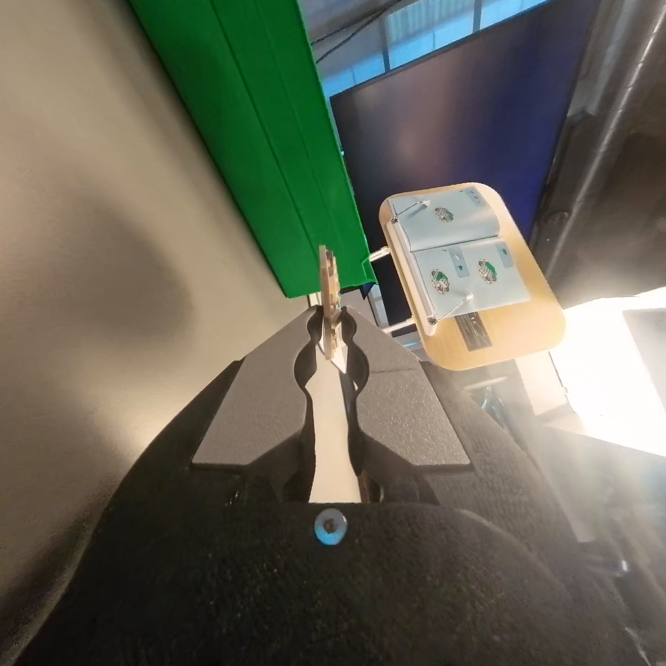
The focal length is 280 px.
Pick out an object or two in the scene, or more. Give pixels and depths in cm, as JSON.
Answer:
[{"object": "open instruction booklet", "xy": [464, 259], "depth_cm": 47.0}, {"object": "flat tan lego plate assembly", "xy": [327, 300], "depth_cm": 13.3}]

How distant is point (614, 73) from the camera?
1.807 metres

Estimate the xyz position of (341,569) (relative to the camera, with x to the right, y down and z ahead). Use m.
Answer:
(0.001, 0.038, 0.045)

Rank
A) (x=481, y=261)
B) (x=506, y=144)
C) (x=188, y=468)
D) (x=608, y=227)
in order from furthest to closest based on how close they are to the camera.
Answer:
(x=608, y=227) → (x=506, y=144) → (x=481, y=261) → (x=188, y=468)

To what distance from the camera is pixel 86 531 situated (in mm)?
78

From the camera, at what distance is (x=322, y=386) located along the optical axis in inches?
14.16

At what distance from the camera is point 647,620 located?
10.393ft

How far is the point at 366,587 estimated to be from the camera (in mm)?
43

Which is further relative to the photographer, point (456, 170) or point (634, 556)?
point (634, 556)

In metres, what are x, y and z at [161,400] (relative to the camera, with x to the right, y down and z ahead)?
(-0.070, 0.028, 0.114)

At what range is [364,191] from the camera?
1.376 meters

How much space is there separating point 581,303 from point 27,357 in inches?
23.12

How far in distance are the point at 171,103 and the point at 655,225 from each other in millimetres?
3604

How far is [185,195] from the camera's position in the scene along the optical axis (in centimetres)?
17.7

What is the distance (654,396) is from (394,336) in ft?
6.521

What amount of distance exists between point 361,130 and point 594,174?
2292 millimetres

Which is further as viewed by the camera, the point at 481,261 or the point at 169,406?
the point at 481,261

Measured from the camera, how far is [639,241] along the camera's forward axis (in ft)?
8.230
